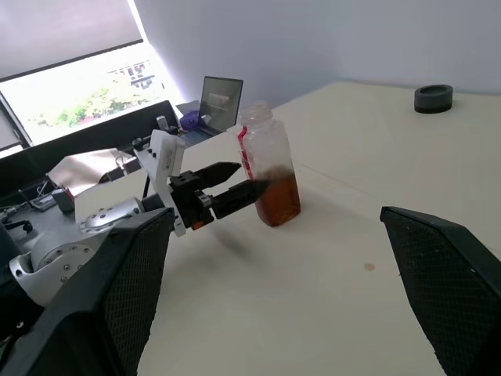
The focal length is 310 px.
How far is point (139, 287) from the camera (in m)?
0.073
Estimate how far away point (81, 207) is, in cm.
65.5
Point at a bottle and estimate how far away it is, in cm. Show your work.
Location: (264, 149)
Edge pixels: (255, 102), (279, 224)
Size in the image = sqrt((279 - 255)^2 + (224 - 102)^2) = 124 px
True size: about 15.9 cm
Distance = focal length * true size / size in the image = 310 * 15.9 / 124 = 39.8 cm
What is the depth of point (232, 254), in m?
0.385
